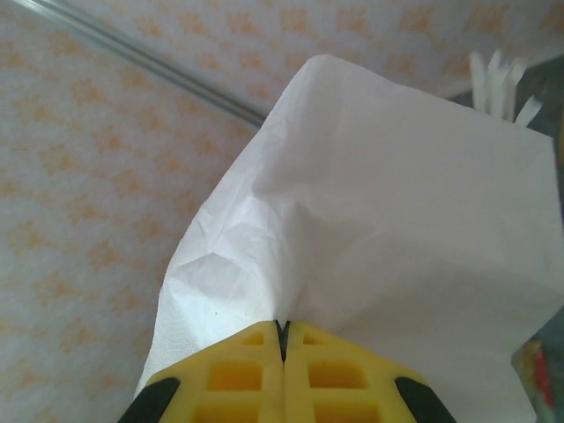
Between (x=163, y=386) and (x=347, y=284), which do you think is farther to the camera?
(x=347, y=284)

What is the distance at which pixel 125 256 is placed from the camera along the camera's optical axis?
657 mm

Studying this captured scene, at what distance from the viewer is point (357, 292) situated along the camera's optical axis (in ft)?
0.398

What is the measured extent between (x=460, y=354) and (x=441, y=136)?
0.096m

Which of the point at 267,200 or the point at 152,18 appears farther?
the point at 152,18

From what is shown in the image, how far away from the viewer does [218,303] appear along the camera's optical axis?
0.118 metres

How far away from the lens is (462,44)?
0.531 meters

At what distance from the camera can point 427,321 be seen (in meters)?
0.134

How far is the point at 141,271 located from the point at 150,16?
475mm

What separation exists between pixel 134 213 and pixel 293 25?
1.490ft

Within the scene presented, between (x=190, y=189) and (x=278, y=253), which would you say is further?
(x=190, y=189)

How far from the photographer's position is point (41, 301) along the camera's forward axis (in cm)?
57.2

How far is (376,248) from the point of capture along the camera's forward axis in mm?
127

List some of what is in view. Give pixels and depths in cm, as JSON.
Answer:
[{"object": "napkin", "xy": [379, 204], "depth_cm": 13.7}]

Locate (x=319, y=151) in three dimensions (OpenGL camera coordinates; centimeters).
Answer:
(1.4, 2.3, -14.0)

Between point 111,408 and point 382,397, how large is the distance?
72.5 cm

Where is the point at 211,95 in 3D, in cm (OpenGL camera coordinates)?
(-16.7, 25.6, -77.9)

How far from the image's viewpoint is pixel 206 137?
78.2 centimetres
